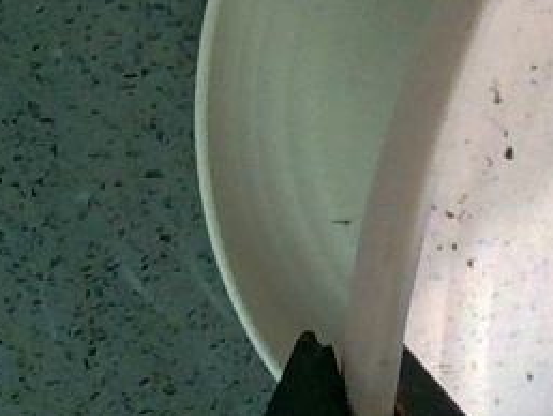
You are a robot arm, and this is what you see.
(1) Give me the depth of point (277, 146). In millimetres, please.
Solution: 209 millimetres
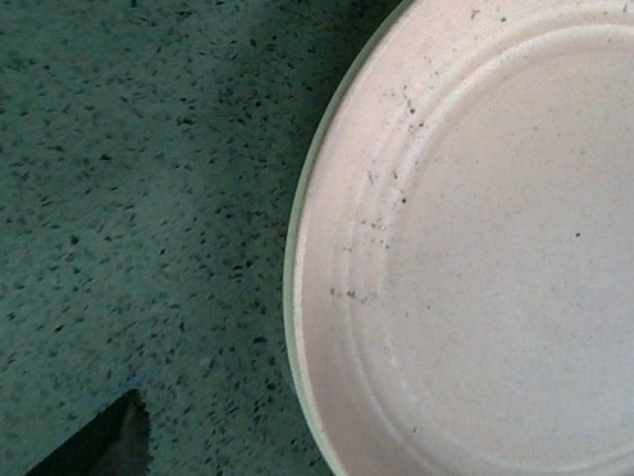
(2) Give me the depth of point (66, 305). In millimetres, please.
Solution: 184 millimetres
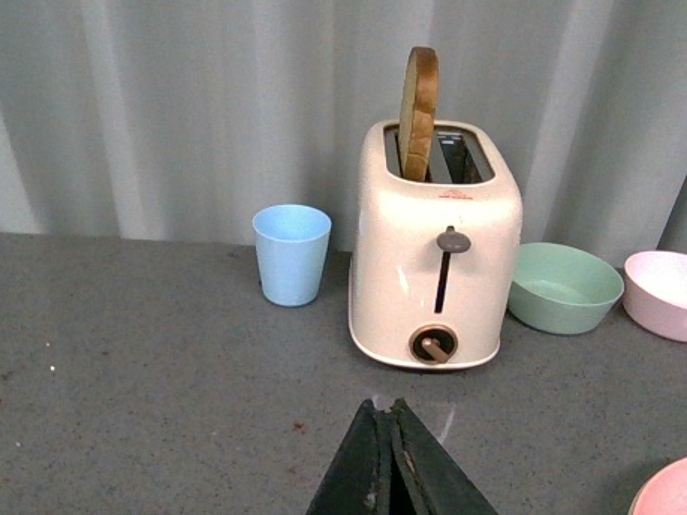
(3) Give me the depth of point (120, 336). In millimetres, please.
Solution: 559 millimetres
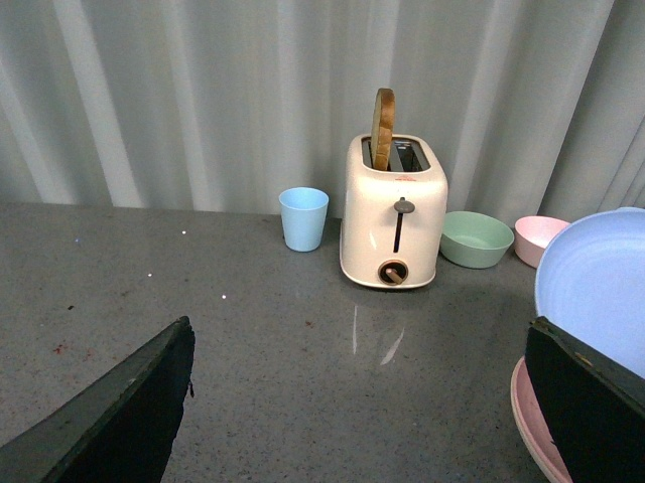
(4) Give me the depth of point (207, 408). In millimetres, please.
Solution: 402 millimetres
